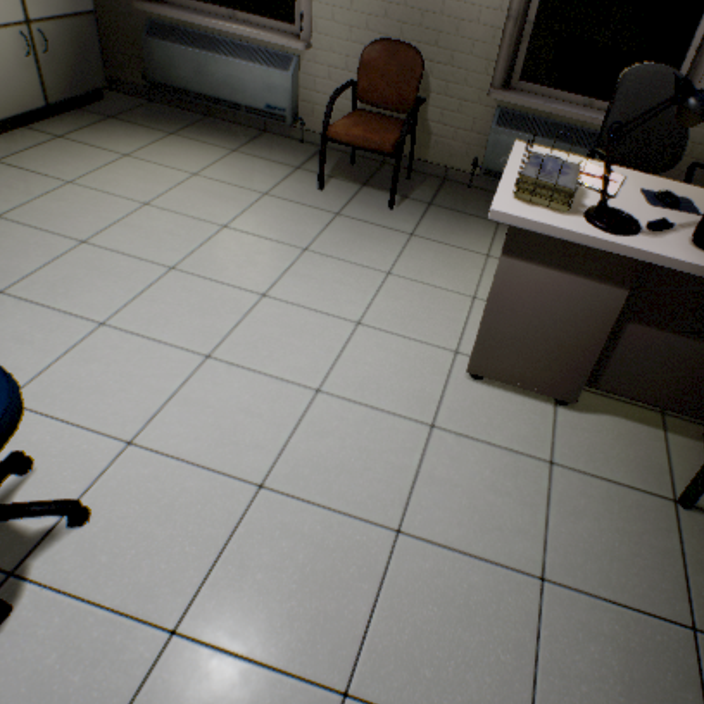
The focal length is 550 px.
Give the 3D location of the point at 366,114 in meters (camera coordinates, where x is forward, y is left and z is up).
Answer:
(3.72, -0.12, 1.64)

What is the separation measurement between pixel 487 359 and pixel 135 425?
1406 millimetres

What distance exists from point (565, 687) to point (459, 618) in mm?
342

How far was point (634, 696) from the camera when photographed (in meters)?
1.56

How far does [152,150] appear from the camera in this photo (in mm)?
3964

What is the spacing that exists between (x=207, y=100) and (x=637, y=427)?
3870 mm

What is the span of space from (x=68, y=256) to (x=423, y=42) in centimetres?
259

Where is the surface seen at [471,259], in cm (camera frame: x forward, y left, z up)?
(329, -75, 57)

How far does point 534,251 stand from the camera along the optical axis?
1.98 m

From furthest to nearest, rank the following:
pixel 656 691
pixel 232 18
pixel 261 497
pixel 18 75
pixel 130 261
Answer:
pixel 232 18
pixel 18 75
pixel 130 261
pixel 261 497
pixel 656 691

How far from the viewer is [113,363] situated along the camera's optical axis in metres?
2.41

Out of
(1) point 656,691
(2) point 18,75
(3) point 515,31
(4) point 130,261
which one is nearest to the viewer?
(1) point 656,691

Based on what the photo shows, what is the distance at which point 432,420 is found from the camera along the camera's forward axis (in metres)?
2.29

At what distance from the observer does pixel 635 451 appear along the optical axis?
224 centimetres

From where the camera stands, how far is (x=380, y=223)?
352 cm

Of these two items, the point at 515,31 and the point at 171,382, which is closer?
the point at 171,382

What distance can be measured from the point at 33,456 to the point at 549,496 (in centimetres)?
181

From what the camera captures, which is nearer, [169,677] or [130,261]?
[169,677]

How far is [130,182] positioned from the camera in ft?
11.8

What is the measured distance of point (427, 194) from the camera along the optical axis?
3.92m

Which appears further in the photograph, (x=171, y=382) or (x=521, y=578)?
(x=171, y=382)

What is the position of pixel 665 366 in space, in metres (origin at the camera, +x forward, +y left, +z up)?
(2.12, -1.29, -0.06)

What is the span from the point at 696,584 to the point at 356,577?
1.17 m
